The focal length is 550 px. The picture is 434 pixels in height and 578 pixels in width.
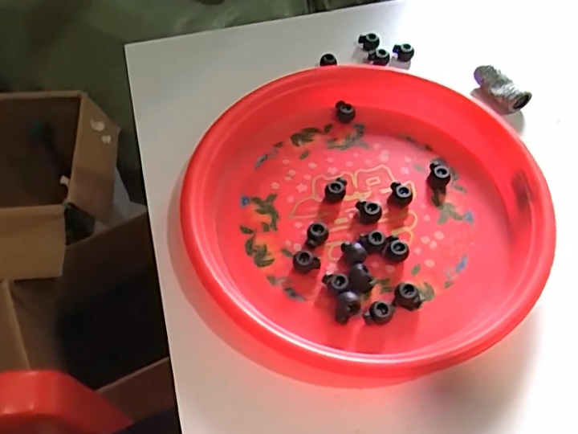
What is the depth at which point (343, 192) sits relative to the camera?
1.364 ft

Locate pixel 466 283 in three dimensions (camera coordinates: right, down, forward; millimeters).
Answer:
(124, 46, 382)

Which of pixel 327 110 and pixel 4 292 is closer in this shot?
pixel 327 110

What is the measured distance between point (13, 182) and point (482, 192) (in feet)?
2.50

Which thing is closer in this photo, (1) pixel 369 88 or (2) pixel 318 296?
(2) pixel 318 296

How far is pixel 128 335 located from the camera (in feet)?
2.72

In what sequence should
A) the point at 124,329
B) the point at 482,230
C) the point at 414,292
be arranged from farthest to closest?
the point at 124,329 → the point at 482,230 → the point at 414,292

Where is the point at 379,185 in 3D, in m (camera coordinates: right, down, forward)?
(0.070, -0.025, 0.427)

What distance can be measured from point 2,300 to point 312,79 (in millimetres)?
504

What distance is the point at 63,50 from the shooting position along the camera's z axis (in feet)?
2.71

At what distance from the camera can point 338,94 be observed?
1.501ft

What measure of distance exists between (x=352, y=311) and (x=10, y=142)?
0.70 meters

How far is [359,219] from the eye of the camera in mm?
406

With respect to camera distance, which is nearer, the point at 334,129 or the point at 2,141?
the point at 334,129

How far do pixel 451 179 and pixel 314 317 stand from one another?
0.15 meters

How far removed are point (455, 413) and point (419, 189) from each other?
0.17 metres

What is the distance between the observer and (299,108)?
17.94 inches

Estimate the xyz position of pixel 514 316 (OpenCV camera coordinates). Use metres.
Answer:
(0.140, 0.062, 0.342)

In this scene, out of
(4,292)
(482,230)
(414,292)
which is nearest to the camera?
(414,292)

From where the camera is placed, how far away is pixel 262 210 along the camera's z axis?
1.357 feet

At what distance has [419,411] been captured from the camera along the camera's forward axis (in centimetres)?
33.5

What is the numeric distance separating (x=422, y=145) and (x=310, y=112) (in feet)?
0.32

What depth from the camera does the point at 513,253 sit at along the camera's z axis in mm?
392
